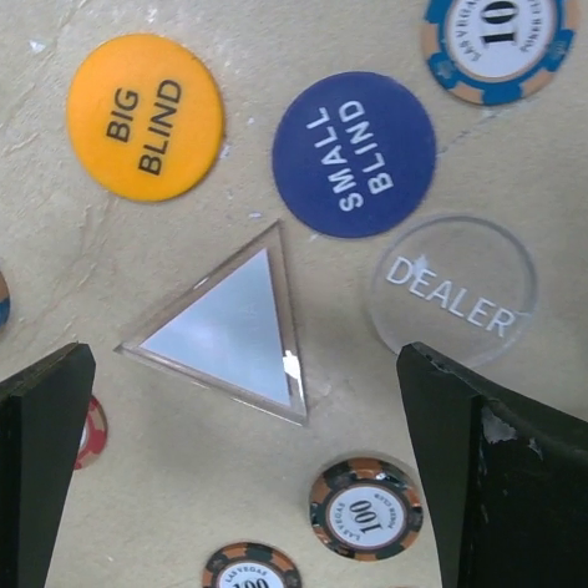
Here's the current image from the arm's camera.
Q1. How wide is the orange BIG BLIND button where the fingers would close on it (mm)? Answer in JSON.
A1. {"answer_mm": 49}

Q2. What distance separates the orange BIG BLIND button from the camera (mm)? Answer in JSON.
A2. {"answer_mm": 162}

